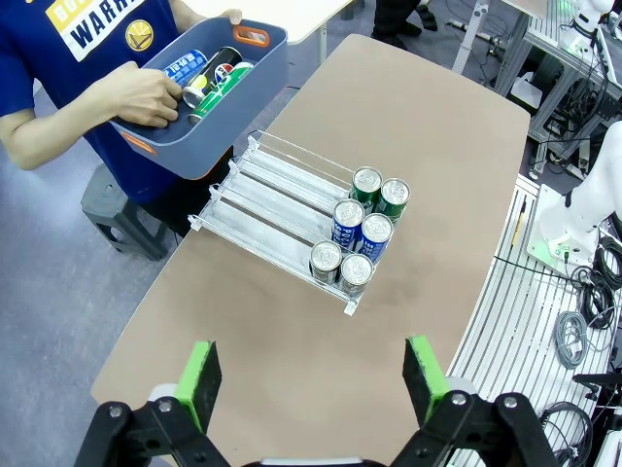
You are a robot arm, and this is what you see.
How much distance separates the camera from the spot at pixel (434,125), in cm? A rough figure will do. Don't use digits. eighty-one centimetres
From the camera, how far is the spot at pixel (90,83), in cm? A rough figure will do. Don't use digits. forty-eight centimetres
What depth does the camera see the spot at pixel (328,42) at, in cm? A rough figure will do. Don't use digits. two hundred twenty-one centimetres
Farther one, the dispenser @ (267,199) or the spot at pixel (56,211)? the spot at pixel (56,211)
Estimate depth: the spot at pixel (151,451). In cm, please. A rough figure will do. Don't use digits. eight centimetres
Depth estimate for the spot at pixel (472,257), please. In cm, please. A rough figure will do. Don't use digits. sixty-nine centimetres
From this vantage point, how far off is the spot at pixel (236,335), in cm? A rough figure will do. Don't use digits. sixty-four centimetres
